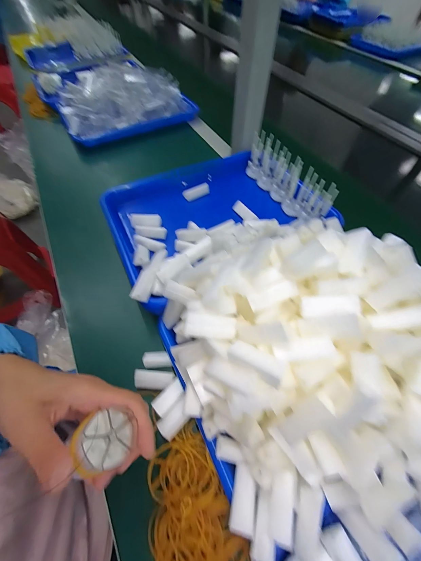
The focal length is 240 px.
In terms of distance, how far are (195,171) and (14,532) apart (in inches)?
19.81

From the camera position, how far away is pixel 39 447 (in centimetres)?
16.5

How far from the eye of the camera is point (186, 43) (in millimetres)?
2021

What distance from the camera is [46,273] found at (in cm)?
96.9

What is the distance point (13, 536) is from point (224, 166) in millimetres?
546

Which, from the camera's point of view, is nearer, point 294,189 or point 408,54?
point 294,189

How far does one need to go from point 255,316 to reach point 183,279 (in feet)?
0.305

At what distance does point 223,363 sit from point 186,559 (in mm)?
166

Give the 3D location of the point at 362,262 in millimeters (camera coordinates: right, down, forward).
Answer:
(146, -18, 229)

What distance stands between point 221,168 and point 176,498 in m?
0.490

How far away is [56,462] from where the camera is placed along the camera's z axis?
16.1cm

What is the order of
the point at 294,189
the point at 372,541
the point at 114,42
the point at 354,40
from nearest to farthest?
the point at 372,541
the point at 294,189
the point at 114,42
the point at 354,40

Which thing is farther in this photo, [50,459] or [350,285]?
[350,285]

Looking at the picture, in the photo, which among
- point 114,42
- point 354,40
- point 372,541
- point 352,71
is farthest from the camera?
point 352,71

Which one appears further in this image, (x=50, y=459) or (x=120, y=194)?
(x=120, y=194)

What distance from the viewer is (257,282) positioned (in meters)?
0.216

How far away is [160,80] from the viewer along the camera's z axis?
648mm

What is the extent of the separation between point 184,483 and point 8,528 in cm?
14.5

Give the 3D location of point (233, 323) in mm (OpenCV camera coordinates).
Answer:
(21, 39, 213)

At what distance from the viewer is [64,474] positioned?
15.8 cm

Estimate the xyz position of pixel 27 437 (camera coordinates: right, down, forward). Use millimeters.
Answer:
(-130, 111, 168)

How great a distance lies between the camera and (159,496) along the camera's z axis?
0.228 m

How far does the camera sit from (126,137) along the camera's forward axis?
2.015 feet
